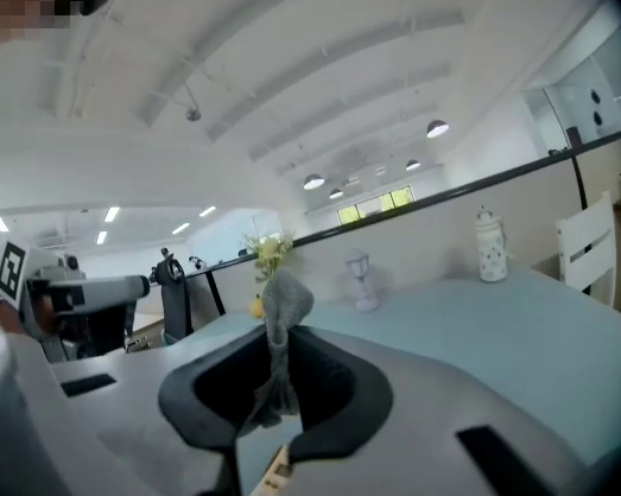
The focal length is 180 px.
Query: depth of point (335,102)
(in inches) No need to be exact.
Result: 127
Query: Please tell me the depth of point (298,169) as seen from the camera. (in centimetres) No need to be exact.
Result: 504
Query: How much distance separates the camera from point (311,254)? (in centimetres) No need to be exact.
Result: 69
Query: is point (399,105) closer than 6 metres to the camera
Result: yes
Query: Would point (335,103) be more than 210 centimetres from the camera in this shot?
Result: yes
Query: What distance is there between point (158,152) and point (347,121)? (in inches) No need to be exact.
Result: 162
